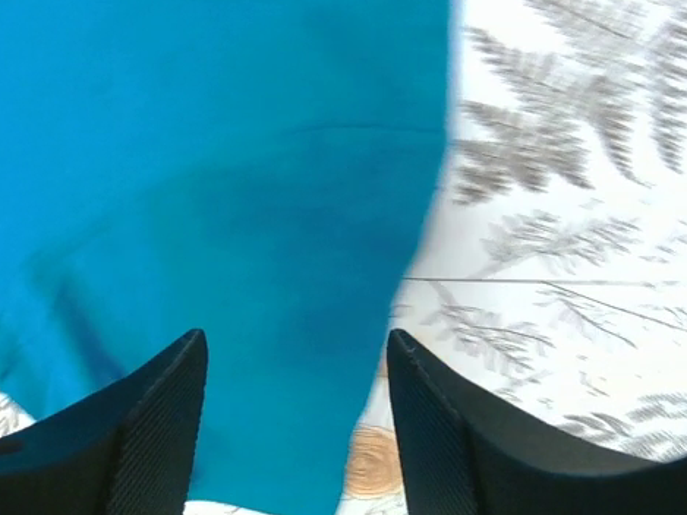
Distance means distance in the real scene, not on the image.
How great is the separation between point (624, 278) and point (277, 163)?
121 mm

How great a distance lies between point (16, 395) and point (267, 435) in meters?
0.11

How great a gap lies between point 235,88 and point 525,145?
0.09m

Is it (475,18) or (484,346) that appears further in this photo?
(484,346)

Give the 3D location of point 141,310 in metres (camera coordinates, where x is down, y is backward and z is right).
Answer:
(0.020, -0.212, -0.076)

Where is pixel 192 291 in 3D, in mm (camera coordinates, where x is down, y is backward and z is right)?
(13, -207, -55)

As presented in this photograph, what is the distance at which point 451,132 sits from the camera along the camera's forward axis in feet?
0.59

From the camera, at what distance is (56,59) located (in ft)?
0.57

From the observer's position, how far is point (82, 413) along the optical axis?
8.7cm

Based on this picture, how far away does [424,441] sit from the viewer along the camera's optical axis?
10.4 centimetres

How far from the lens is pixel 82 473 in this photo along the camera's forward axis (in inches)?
2.49

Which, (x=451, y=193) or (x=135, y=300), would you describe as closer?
(x=451, y=193)

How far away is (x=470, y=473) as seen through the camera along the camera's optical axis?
0.247 ft

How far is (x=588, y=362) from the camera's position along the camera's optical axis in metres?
0.21

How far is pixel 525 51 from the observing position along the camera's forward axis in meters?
0.17

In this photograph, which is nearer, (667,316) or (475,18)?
(475,18)

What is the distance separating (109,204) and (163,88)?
0.05 meters
